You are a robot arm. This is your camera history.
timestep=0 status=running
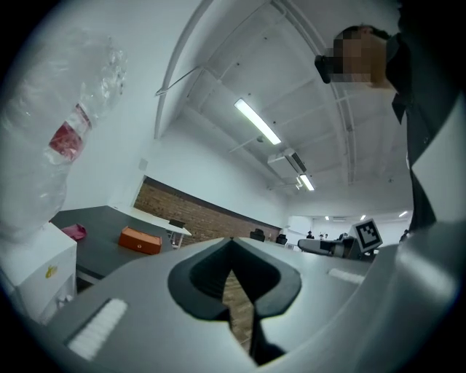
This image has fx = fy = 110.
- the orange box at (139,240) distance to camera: 46 cm
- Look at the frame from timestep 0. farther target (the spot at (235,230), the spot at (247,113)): The spot at (235,230)
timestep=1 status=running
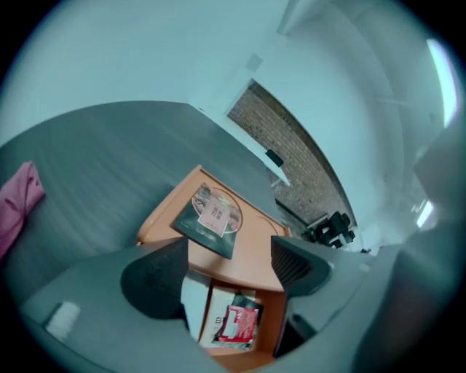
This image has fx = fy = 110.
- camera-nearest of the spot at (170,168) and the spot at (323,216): The spot at (170,168)
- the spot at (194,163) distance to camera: 30 cm
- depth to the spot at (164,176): 21 cm
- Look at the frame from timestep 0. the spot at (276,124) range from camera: 213 cm
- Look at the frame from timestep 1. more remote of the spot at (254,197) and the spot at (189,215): The spot at (254,197)
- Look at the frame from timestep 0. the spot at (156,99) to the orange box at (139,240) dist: 140 cm
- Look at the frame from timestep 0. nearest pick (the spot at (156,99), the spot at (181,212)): The spot at (156,99)
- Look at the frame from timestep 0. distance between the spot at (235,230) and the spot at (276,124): 294 cm
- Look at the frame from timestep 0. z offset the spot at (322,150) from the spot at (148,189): 46 cm
